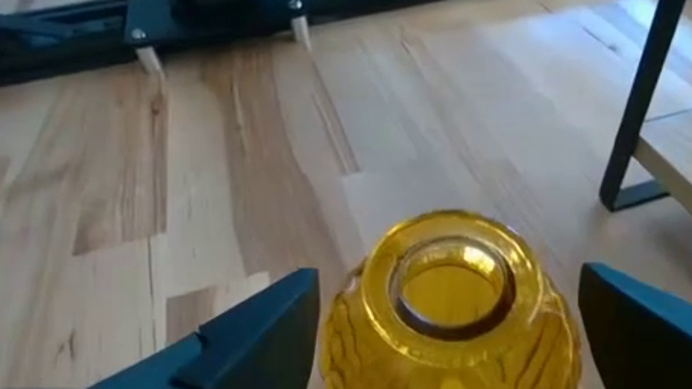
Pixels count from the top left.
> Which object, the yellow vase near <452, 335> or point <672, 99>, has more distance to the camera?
point <672, 99>
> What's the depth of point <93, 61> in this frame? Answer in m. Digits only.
0.372
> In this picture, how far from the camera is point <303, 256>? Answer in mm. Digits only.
228
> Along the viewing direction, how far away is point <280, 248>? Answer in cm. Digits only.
23.3
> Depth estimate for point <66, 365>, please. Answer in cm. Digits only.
20.6
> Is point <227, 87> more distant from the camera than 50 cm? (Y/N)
N
